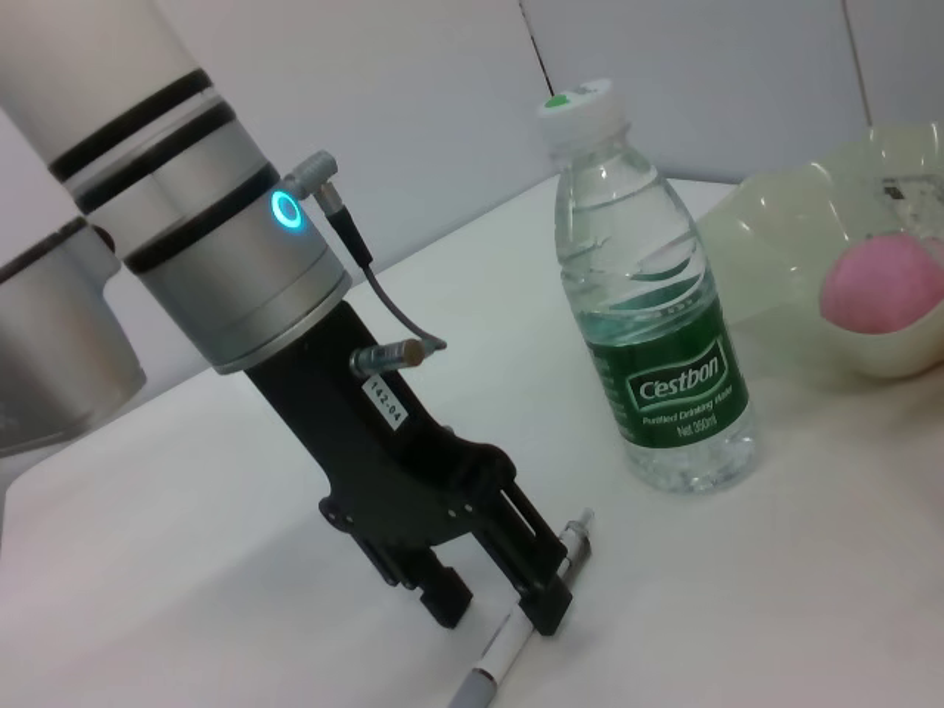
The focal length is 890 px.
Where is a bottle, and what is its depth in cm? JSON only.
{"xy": [648, 295], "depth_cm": 34.8}
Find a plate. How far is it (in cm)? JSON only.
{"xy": [828, 236], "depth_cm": 51.7}
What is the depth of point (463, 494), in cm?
30.1
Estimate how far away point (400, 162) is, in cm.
84.0
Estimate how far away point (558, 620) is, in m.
0.343
